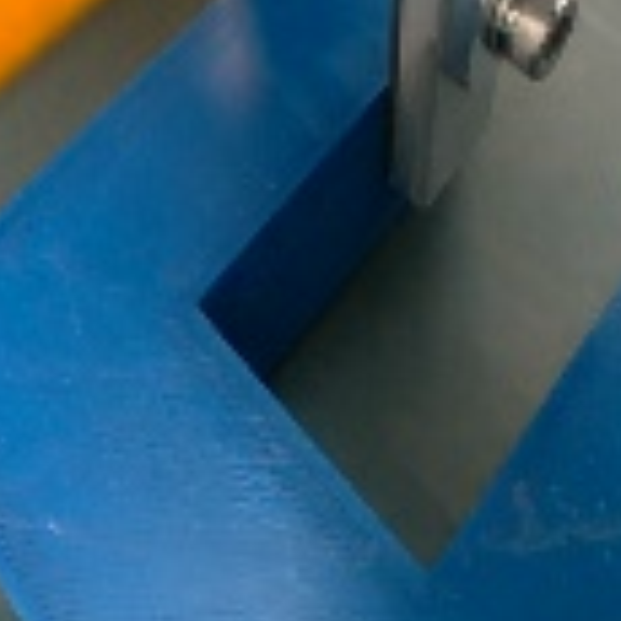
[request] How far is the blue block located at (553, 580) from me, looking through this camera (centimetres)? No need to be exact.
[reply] roughly 10 centimetres
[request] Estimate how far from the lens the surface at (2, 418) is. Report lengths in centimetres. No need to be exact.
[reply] roughly 11 centimetres
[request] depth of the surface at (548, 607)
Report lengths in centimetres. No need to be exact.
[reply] roughly 10 centimetres
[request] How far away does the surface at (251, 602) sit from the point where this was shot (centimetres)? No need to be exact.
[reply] roughly 10 centimetres
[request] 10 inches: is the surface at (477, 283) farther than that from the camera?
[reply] no
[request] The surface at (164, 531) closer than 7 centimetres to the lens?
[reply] no
